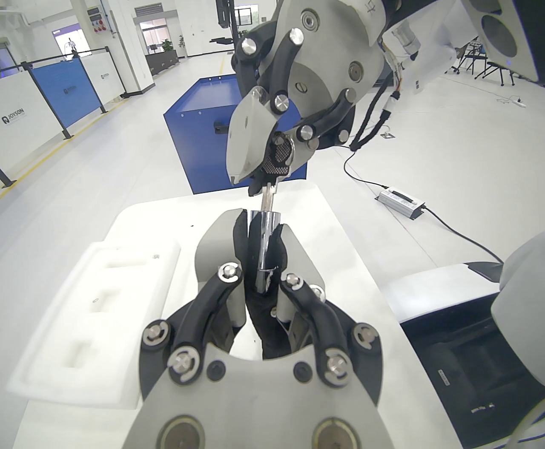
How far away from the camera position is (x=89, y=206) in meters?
1.73

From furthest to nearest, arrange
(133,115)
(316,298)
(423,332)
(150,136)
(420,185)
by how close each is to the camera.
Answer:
(133,115) → (150,136) → (420,185) → (423,332) → (316,298)

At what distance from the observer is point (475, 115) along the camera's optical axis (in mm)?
2428

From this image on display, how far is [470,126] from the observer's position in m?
2.19

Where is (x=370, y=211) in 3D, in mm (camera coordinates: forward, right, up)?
(1380, 751, 113)

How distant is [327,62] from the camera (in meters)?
0.11

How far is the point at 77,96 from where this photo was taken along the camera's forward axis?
11.400 feet

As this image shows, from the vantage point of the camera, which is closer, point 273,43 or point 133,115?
point 273,43

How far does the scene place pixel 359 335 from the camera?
72mm

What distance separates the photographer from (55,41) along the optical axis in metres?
3.93

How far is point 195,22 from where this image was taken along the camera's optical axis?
5390 mm

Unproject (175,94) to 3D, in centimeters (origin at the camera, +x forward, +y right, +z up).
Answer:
(464.2, -200.7, 314.2)

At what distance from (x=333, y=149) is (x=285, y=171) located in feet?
7.21

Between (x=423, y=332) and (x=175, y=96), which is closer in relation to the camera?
(x=423, y=332)

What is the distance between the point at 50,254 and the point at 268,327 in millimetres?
1944

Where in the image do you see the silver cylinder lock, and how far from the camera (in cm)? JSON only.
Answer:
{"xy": [264, 254], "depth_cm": 11.3}

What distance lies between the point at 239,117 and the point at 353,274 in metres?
0.36

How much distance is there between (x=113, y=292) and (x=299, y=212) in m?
0.44
